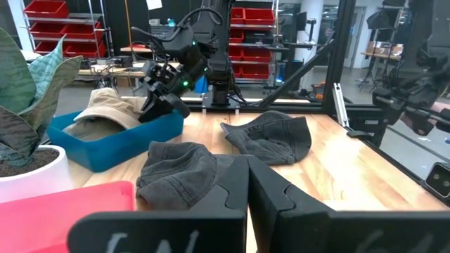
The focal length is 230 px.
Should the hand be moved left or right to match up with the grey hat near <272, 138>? Right
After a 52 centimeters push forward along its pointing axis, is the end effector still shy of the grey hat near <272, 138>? No
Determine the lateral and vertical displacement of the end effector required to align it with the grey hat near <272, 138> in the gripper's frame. Right: 9.3 centimeters, down: 14.4 centimeters
